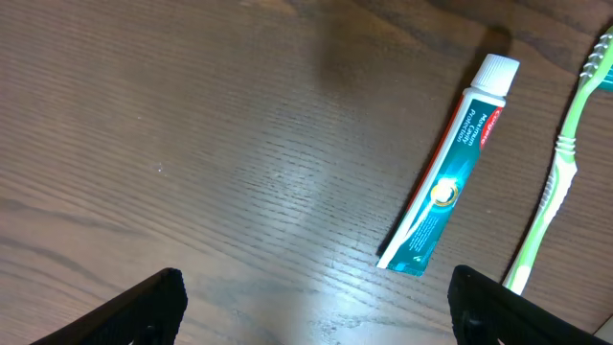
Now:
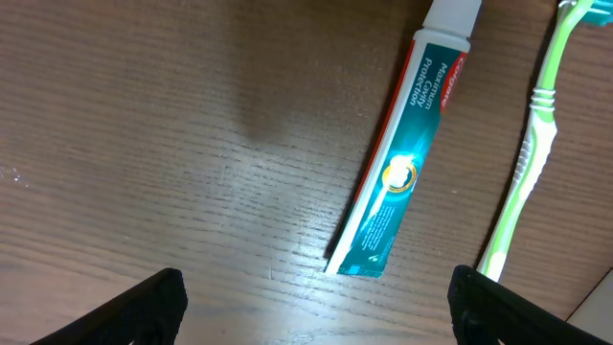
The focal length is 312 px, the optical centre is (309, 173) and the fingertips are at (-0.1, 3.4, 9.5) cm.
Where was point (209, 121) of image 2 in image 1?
[302, 140]
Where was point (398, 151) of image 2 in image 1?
[445, 175]
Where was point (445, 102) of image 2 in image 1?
[484, 141]
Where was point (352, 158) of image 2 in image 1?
[407, 177]
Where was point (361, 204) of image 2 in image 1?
[411, 213]
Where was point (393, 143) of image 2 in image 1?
[441, 168]
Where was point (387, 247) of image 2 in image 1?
[429, 251]
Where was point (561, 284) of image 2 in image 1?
[584, 304]
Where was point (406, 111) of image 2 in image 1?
[453, 146]
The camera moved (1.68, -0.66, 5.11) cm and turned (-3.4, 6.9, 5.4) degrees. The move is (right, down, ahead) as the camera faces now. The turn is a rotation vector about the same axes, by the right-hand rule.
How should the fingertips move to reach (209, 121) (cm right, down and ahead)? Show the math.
In image 1: (302, 140)
Lens distortion: small
Without the rotation = (302, 140) rotated by (3.4, -6.9, -5.4) degrees = (260, 123)
Parallax in x = 260 − 209 = 51 px
Pixels from centre = 260 − 309 = -49 px
Depth = (focal length × move right − pixels from centre × move ahead) / parallax = (312 × 1.68 − (-49) × 5.11) / 51 = (524.16 − (-250.39)) / 51 = 774.55 / 51 = 15.2 cm
Right of the camera = (x − centre x) × depth / focal length = (209 − 309) × 15.2 / 312 = -4.9 cm
Down from the camera = (y − centre y) × depth / focal length = (121 − 173) × 15.2 / 312 = -2.5 cm
From the fingertips = (right, down, depth) − fingertips = (-4.9, -2.5, 15.2) − (-0.1, 3.4, 9.5) = (-4.8, -5.9, 5.7) cm
Between the fingers? no
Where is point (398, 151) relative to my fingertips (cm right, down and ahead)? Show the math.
In image 1: (445, 175)
Lens distortion: small
Without the rotation = (445, 175) rotated by (3.4, -6.9, -5.4) degrees = (401, 146)
Parallax in y = 146 − 151 = -5 px, too small to triangulate
Depth by eye ≈ 13.1 cm
Right of the camera = (x − centre x) × depth / focal length = (398 − 309) × 13.1 / 312 = 3.7 cm
Down from the camera = (y − centre y) × depth / focal length = (151 − 173) × 13.1 / 312 = -0.9 cm
From the fingertips = (right, down, depth) − fingertips = (3.7, -0.9, 13.1) − (-0.1, 3.4, 9.5) = (3.8, -4.3, 3.6) cm
Between the fingers? no
